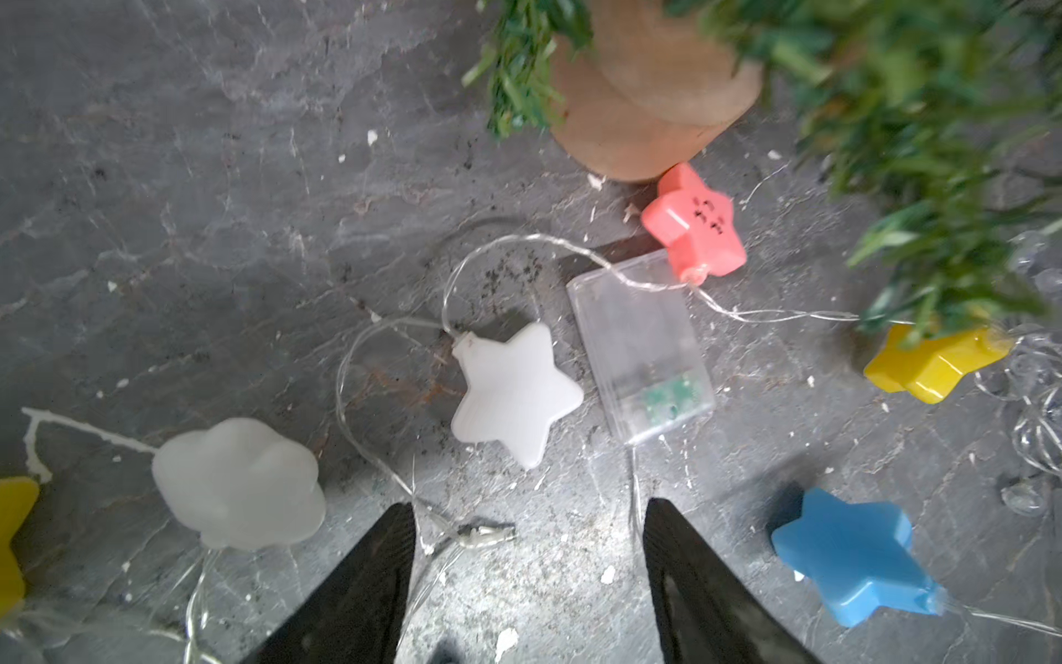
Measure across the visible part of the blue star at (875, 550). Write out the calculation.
Physical size: about 5.2 cm
Edge pixels: (822, 599), (909, 520)
Size in pixels = sqrt((909 - 822)^2 + (599 - 520)^2) = 118 px
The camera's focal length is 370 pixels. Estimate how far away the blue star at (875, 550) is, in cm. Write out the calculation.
Distance from the camera = focal length * physical size / size in pixels = 370 * 5.2 / 118 = 16.3 cm
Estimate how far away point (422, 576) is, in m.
0.154
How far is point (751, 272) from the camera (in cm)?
21.6
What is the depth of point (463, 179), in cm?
18.0
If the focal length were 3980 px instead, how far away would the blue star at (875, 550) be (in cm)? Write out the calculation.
Distance from the camera = focal length * physical size / size in pixels = 3980 * 5.2 / 118 = 175.4 cm
